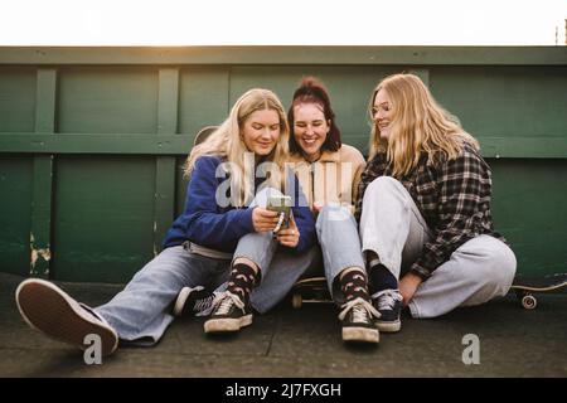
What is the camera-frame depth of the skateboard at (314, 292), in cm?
204.1
